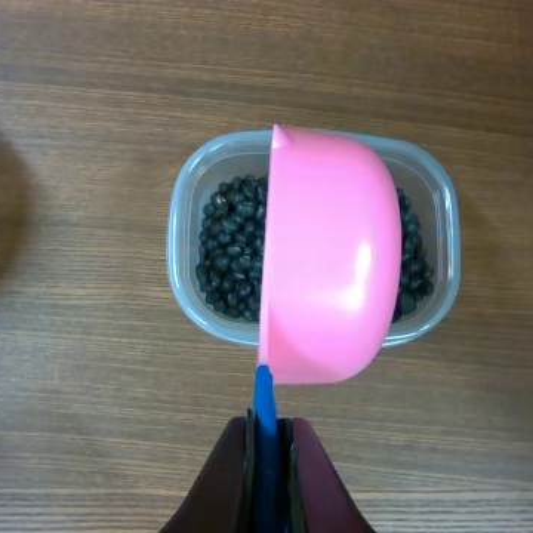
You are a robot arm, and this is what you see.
Query: Where along the depth axis is the black beans near column 228, row 255, counting from the camera?
Result: 11.2 inches.
Query: The black beans near column 228, row 255 on the left side of the tool?
Result: Yes.
